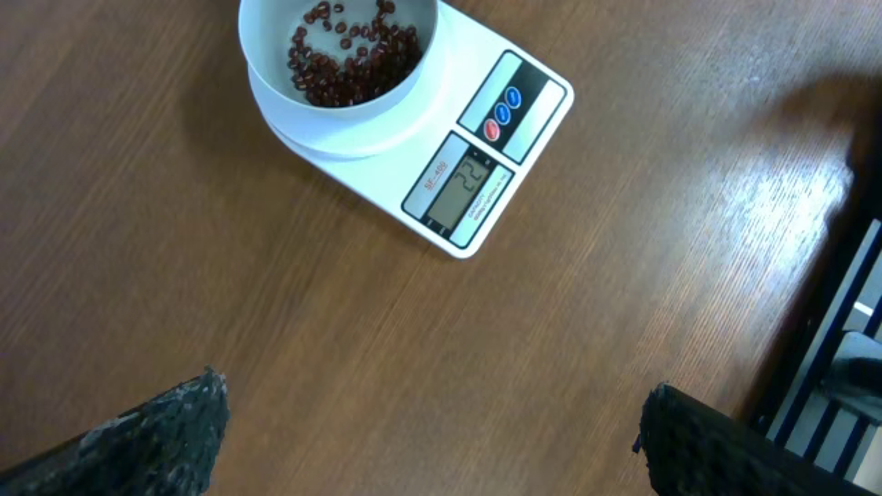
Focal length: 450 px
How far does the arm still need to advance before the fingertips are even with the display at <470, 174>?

240 mm.

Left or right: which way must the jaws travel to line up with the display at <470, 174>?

Right.

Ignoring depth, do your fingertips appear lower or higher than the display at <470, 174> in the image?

Lower.

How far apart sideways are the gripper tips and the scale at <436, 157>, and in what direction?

Left by 4 mm.

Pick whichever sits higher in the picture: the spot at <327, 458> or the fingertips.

The fingertips.

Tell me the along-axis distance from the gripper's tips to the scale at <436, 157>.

244 mm.

